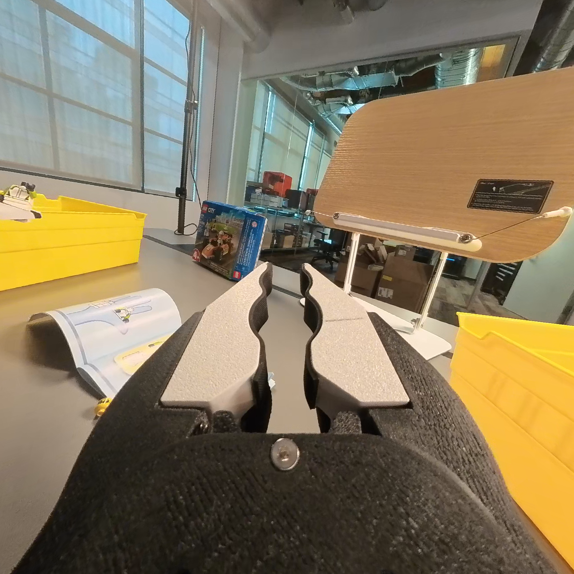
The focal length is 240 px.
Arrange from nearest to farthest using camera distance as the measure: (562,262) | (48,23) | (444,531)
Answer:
(444,531) < (48,23) < (562,262)

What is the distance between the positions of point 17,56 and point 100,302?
3.196 meters

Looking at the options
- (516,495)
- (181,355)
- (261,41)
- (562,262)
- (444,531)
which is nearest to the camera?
(444,531)

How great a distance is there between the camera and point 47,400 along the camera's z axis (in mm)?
174

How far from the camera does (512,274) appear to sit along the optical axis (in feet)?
12.793

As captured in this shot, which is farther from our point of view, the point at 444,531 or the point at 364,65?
the point at 364,65

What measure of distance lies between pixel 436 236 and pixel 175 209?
11.824ft

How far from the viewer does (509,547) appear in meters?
0.041

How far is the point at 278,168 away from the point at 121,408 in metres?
5.422

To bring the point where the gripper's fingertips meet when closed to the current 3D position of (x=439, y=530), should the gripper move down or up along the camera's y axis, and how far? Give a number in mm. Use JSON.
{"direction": "down", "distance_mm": 55}

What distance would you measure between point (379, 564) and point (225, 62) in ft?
14.282

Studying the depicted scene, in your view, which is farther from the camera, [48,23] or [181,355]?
[48,23]

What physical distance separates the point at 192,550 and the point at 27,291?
426 mm

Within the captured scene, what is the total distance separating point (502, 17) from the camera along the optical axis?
185.5cm

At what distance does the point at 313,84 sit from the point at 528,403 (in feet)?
14.876

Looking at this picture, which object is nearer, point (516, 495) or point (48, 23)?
point (516, 495)

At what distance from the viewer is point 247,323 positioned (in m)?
0.090

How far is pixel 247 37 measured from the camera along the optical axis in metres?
2.793

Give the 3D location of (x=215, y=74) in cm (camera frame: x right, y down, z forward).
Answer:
(-95.7, -282.4, 320.6)

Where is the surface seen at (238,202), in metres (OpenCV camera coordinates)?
(-0.754, -1.311, 3.737)

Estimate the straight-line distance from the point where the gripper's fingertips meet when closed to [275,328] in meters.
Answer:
0.202

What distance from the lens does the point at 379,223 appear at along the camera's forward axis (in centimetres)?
36.3

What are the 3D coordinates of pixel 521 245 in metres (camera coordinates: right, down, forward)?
(0.267, -0.047, 0.275)

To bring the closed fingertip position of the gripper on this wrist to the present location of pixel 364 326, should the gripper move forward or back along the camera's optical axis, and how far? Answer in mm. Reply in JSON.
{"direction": "back", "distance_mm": 65}

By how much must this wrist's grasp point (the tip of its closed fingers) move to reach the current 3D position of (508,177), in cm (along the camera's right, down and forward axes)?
(27.2, -12.0, 14.1)

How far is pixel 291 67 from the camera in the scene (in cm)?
282.2

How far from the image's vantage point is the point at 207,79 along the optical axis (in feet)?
10.357
